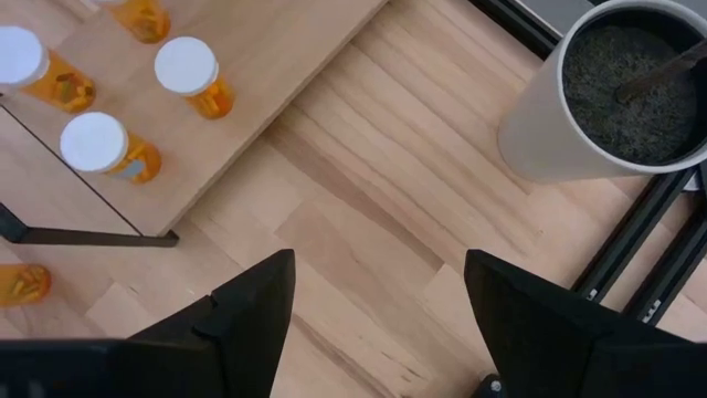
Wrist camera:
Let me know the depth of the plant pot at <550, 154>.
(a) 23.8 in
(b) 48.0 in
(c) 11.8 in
(c)
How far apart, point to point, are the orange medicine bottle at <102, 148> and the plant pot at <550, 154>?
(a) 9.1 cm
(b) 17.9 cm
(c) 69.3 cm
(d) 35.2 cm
(d)
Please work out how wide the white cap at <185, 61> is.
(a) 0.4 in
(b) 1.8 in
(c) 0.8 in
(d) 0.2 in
(b)
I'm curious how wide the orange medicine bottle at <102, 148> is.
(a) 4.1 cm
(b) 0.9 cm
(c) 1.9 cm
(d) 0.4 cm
(a)
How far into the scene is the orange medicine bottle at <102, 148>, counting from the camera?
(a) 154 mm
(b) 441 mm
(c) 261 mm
(c)
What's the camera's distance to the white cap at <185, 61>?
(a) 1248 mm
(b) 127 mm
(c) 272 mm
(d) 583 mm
(c)
